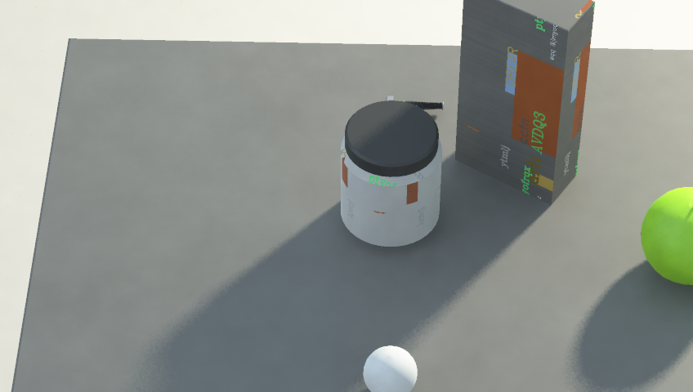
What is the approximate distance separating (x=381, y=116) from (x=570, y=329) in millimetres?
219

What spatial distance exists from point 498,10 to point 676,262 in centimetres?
23.4

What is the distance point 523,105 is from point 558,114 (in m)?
0.032

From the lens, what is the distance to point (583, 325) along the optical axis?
5.666 ft

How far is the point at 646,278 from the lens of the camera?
176.0 centimetres

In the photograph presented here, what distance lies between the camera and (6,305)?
259.3cm

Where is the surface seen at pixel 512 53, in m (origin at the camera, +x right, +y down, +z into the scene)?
(0.127, -0.109, 1.727)

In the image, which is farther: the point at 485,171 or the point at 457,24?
the point at 457,24

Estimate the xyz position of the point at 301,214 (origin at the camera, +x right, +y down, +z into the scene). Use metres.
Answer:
(-0.036, 0.015, 1.807)

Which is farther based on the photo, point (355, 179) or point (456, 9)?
point (456, 9)

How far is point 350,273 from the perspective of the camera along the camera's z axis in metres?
1.763

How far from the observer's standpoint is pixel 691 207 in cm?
171.5

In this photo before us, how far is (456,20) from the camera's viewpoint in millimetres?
2930

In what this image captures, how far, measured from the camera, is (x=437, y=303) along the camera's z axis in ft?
5.716

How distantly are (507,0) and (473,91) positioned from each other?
0.347 ft

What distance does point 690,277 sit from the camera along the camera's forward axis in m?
1.722

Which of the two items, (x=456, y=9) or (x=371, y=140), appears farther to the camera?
(x=456, y=9)
